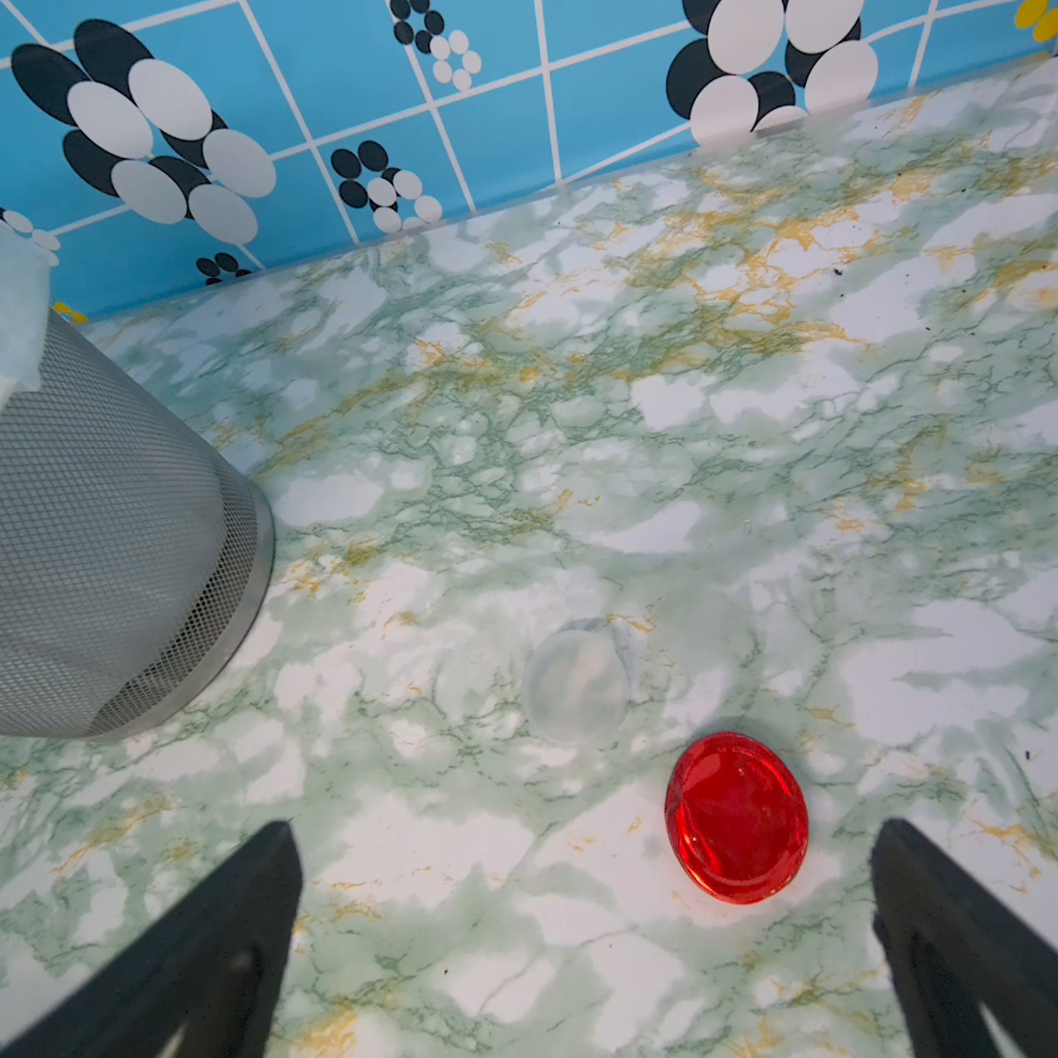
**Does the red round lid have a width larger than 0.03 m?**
Yep

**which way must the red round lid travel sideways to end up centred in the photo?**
Left

